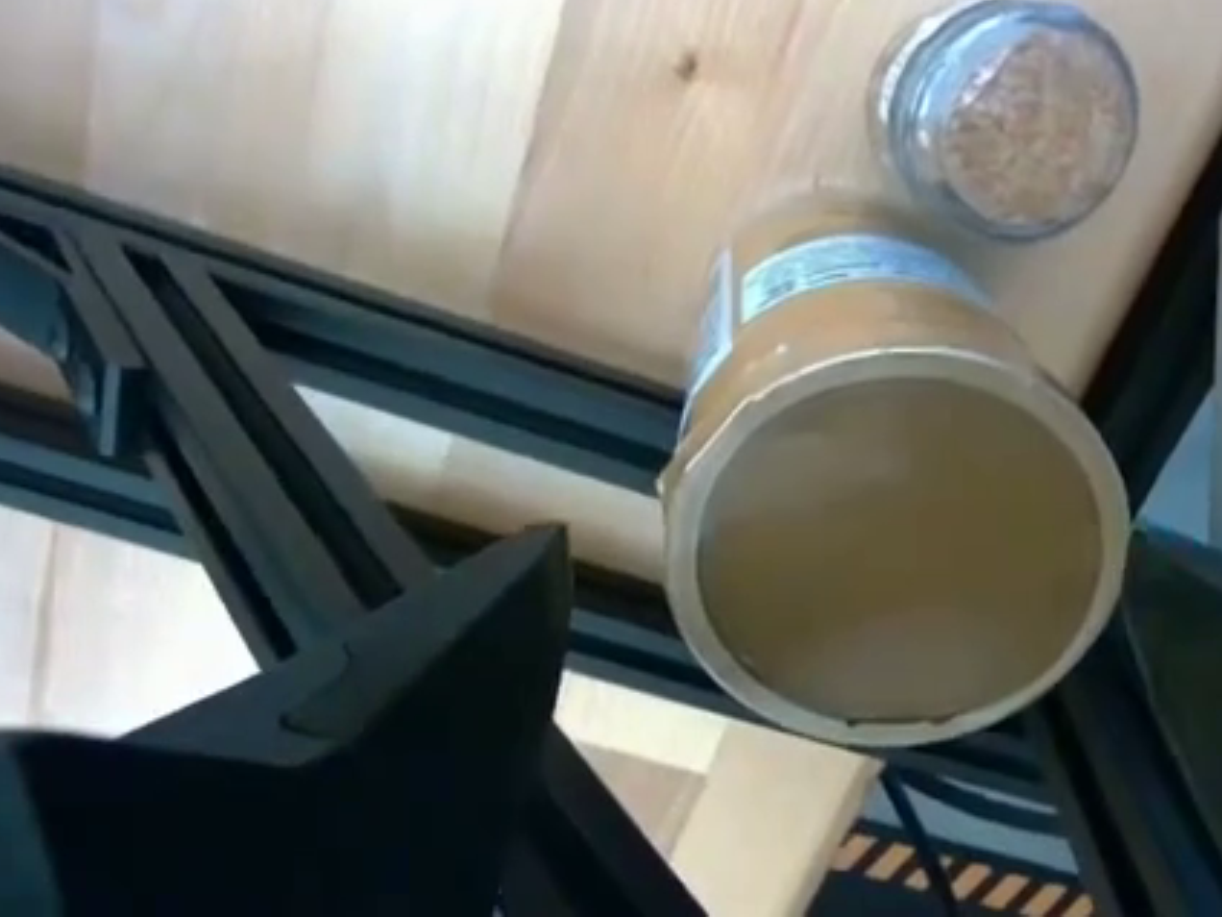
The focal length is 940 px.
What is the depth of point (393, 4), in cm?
19.7
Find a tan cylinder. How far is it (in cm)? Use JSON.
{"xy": [892, 503], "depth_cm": 11.7}
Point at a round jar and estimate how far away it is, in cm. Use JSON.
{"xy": [1007, 113], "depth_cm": 15.1}
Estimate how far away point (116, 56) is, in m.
0.20
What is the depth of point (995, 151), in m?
0.15
